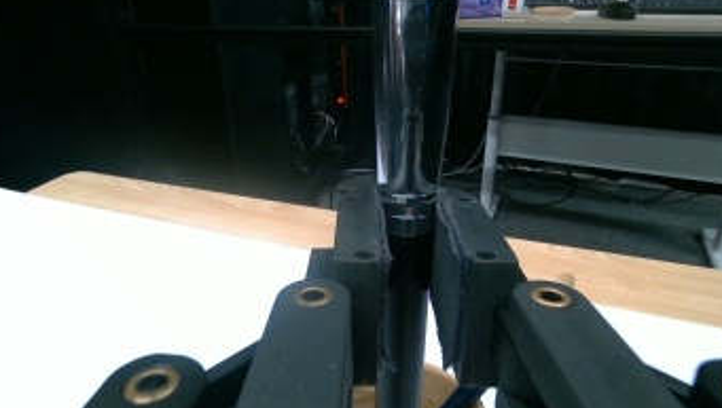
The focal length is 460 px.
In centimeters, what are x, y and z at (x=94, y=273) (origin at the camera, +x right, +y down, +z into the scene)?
(-22.2, 5.8, 38.2)

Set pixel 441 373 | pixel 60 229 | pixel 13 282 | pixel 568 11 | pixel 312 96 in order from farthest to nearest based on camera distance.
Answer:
pixel 312 96
pixel 568 11
pixel 60 229
pixel 13 282
pixel 441 373

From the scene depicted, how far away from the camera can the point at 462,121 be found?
1856 millimetres

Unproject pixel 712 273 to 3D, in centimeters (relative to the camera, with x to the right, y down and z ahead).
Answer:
(28.2, 5.6, 36.3)

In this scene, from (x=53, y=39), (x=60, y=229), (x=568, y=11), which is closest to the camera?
(x=60, y=229)

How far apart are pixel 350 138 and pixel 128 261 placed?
69.16 inches

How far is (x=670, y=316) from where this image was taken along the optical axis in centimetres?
32.7

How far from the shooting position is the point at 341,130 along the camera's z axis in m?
2.07

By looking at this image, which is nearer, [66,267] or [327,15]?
[66,267]

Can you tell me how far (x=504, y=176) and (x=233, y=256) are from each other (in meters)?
1.81

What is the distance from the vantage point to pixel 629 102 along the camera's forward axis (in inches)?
57.54

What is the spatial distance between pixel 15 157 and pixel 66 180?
0.79 meters

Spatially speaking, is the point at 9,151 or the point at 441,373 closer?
the point at 441,373

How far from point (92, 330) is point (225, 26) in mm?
1046

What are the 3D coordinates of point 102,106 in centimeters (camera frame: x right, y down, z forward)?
(-76.7, -28.9, 136.7)

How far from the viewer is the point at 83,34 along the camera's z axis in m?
1.28

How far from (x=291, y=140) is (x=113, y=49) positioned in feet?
2.06

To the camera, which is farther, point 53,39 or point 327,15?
point 327,15

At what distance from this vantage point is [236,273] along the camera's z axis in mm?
371

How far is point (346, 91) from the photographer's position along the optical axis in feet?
6.80

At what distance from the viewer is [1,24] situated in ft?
3.69

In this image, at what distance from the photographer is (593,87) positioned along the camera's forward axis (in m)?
1.49

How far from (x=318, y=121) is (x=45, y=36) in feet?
3.29
